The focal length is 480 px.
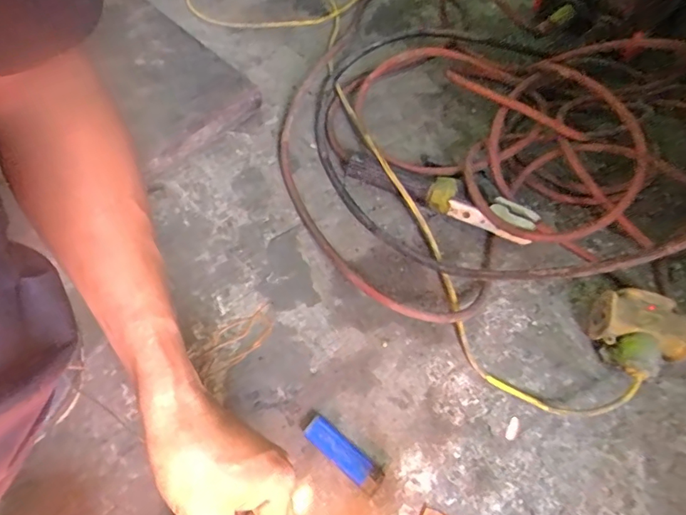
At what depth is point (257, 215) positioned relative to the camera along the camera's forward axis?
0.57 meters

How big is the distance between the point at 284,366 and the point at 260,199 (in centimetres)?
20.7

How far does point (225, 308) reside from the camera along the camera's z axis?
1.653ft

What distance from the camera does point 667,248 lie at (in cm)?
37.0

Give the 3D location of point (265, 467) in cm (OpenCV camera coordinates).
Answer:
(-5.0, 13.6, 31.2)

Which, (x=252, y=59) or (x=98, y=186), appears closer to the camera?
(x=98, y=186)

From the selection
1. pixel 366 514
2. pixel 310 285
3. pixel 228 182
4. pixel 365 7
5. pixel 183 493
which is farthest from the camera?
pixel 365 7

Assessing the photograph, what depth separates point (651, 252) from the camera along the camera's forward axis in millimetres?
384

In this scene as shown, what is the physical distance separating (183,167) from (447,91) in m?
0.38

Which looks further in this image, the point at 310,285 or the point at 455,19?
the point at 455,19

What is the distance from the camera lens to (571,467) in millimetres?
454

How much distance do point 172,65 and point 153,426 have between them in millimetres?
500

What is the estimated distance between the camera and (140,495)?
0.41 m

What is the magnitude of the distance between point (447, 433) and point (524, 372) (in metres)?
0.11

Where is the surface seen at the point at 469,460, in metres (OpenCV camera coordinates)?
(0.117, 0.187, 0.447)

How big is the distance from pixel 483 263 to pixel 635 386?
0.19 meters

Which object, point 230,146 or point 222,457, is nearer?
point 222,457

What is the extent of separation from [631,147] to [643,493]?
369 mm

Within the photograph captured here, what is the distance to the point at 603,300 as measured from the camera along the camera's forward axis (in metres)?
0.50

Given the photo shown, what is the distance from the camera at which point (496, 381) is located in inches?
19.11

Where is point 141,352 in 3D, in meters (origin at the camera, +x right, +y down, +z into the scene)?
(-0.130, 0.061, 0.308)

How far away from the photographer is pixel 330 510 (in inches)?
16.50

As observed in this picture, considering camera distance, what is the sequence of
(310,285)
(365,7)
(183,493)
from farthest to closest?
(365,7)
(310,285)
(183,493)
